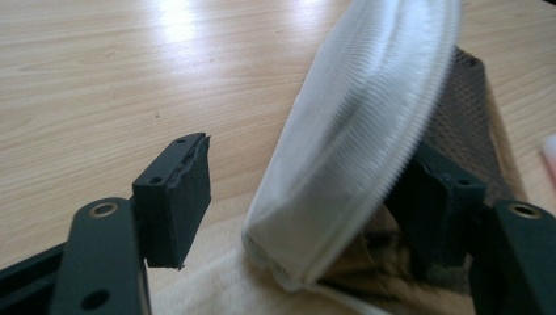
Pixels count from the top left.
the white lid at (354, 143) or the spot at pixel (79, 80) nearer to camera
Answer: Going with the white lid at (354, 143).
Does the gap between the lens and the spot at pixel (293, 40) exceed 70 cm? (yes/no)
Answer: no
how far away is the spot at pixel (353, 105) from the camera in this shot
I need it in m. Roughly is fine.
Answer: Looks like 0.08 m.
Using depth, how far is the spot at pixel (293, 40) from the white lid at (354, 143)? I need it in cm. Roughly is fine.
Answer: That's roughly 24 cm.
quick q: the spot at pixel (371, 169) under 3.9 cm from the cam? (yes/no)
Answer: no
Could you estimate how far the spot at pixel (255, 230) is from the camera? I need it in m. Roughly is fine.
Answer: Maybe 0.12 m.
